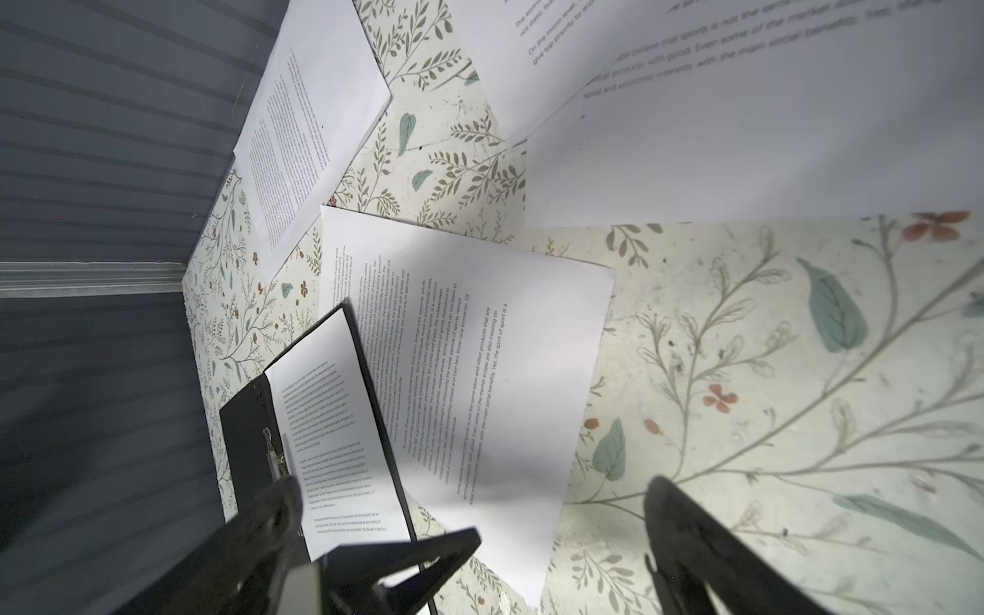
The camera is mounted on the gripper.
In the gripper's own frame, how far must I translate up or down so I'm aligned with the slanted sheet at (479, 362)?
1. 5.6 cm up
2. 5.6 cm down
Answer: 2. 5.6 cm down
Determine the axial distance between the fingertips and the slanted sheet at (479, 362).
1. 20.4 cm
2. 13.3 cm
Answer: 2. 13.3 cm
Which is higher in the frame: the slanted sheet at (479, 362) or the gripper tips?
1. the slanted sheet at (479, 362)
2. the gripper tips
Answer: 1. the slanted sheet at (479, 362)
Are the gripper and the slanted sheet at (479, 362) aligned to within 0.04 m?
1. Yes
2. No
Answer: 2. No
